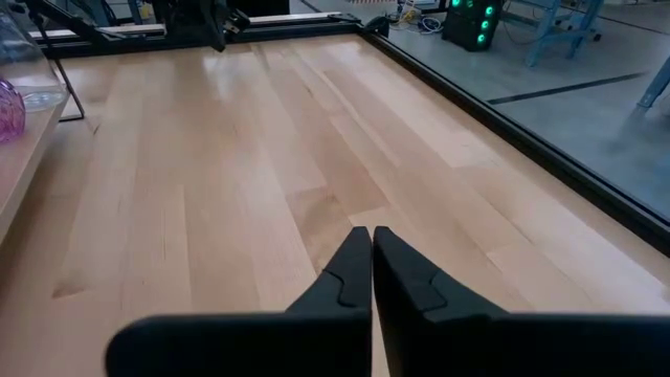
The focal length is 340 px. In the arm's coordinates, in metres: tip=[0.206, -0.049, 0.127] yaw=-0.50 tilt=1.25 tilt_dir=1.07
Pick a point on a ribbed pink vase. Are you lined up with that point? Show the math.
Ribbed pink vase: pixel (17, 110)
Spot straight below the gripper: below the picture
Gap right in the picture ≈ -0.309 m
Gap up in the picture ≈ 0.217 m
Picture right, in the arm's axes = (cos(yaw), sin(yaw)) = (cos(-0.50), sin(-0.50)) = (0.878, -0.479)
Picture up, in the arm's axes = (-sin(yaw), cos(yaw)) = (0.479, 0.878)
Move = gap right × picture right + gap up × picture up = -0.309 × (0.878, -0.479) + 0.217 × (0.479, 0.878) = (-0.167, 0.339) m
Target = tip + move = (0.206, -0.049) + (-0.167, 0.339) = (0.039, 0.290) m
Length of the move = √((-0.167)² + 0.339²) = 0.378 m
Lined up (within 0.02 m)? 0.378 ≥ 0.02, so no
